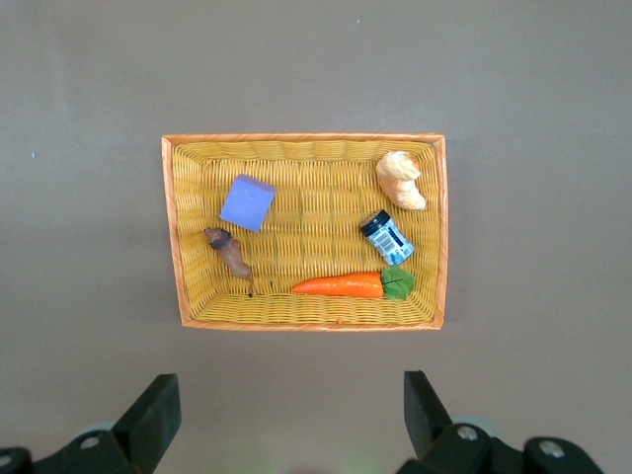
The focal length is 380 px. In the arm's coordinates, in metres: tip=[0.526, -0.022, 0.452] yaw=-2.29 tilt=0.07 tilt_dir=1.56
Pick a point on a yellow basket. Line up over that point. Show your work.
Yellow basket: pixel (310, 237)
Where the gripper would land: (324, 230)
Offset right in the picture ≈ -0.022 m
Offset up in the picture ≈ -0.011 m
Picture right, in the arm's axes = (cos(yaw), sin(yaw)) = (cos(-2.29), sin(-2.29)) = (-0.659, -0.752)
Picture up, in the arm's axes = (-sin(yaw), cos(yaw)) = (0.752, -0.659)
Move = offset right × picture right + offset up × picture up = -0.022 × (-0.659, -0.752) + (-0.011) × (0.752, -0.659) = (0.006, 0.024) m
Target = tip + move = (0.526, -0.022) + (0.006, 0.024) = (0.532, 0.002) m
Distance to move = √(0.006² + 0.024²) = 0.025 m
Lined up already (within 0.02 m)? 0.025 ≥ 0.02, so no
